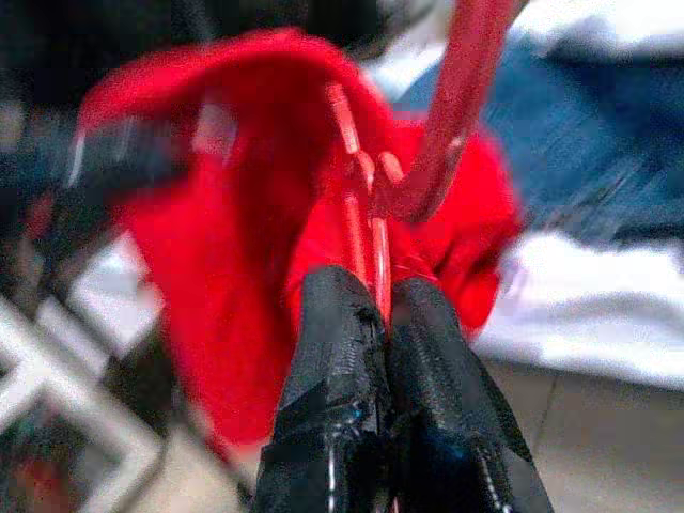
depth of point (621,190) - 238 millimetres
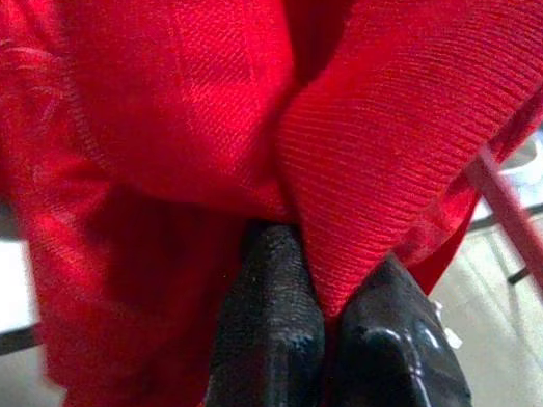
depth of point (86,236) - 114 millimetres
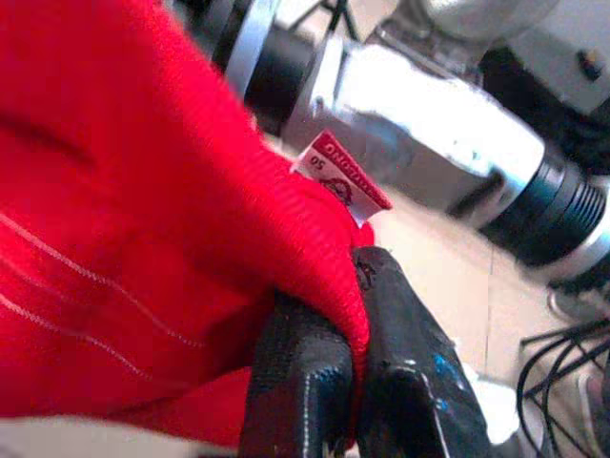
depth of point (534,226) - 193 millimetres
